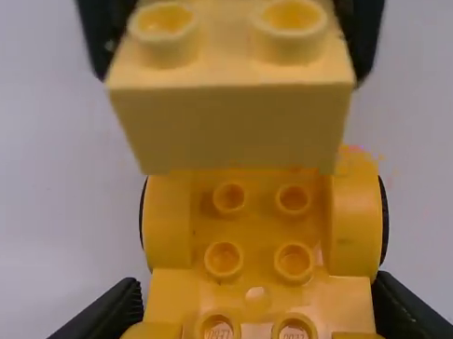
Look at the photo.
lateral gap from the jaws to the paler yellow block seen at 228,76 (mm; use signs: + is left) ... 3
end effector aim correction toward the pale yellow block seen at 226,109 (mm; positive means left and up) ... (4, 58)
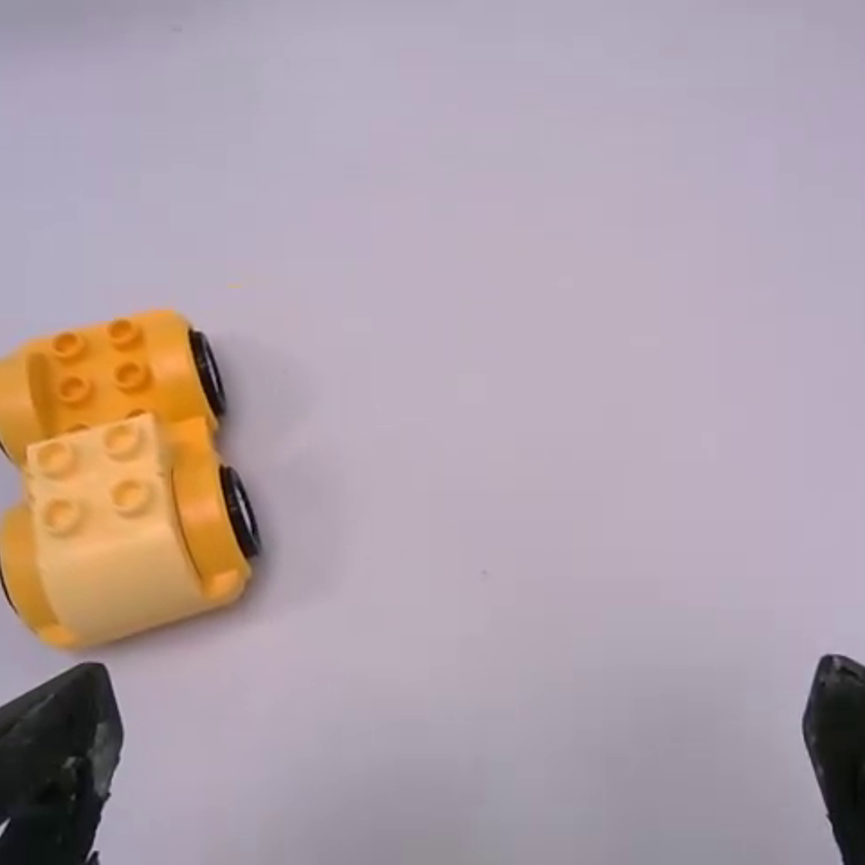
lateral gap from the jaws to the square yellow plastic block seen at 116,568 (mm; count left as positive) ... 83
